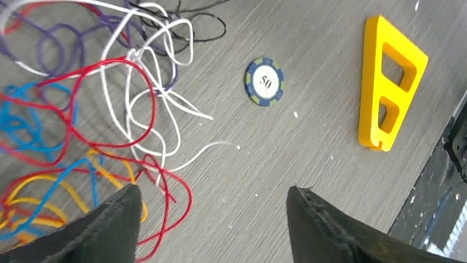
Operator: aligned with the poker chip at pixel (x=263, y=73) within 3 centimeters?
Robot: No
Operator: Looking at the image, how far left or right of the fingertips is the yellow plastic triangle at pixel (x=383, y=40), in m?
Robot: 0.162 meters right
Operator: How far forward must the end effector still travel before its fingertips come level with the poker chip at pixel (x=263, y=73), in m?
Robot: About 0.157 meters
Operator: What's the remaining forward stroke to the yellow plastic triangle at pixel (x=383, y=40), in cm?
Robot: About 23.2 centimeters
